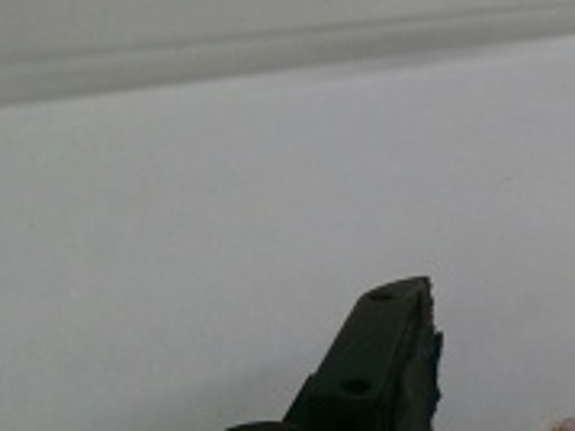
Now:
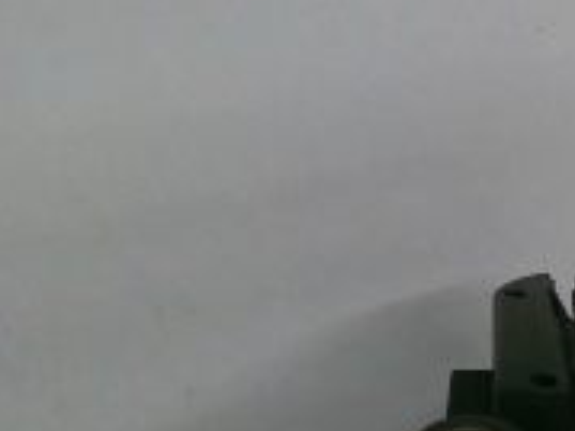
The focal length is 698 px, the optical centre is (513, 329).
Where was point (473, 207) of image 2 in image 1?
[469, 317]
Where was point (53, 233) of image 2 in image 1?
[137, 355]
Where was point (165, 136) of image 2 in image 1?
[223, 277]
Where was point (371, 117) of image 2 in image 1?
[383, 253]
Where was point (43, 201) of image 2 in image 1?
[129, 331]
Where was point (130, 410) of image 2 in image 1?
out of view
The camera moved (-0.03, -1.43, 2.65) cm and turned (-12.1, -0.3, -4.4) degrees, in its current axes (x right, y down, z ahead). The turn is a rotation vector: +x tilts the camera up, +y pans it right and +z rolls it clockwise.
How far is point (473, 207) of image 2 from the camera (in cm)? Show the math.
Match in image 1: (469, 317)
Lens distortion: small
With the camera's turn undone = (469, 317) rotated by (12.1, 0.3, 4.4) degrees = (478, 164)
Disparity in y = 164 - 207 = -43 px
Pixels from centre = 164 - 329 = -165 px
Depth = (focal length × move down - pixels from centre × move ahead) / disparity = (698 × (-1.43) - (-165) × 2.65) / (-43) = (-998.14 - (-437.25)) / (-43) = -560.89 / (-43) = 13.0 cm
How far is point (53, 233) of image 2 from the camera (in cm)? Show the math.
Match in image 1: (137, 355)
Lens distortion: too large to triangulate
Depth by eye ≈ 11.0 cm
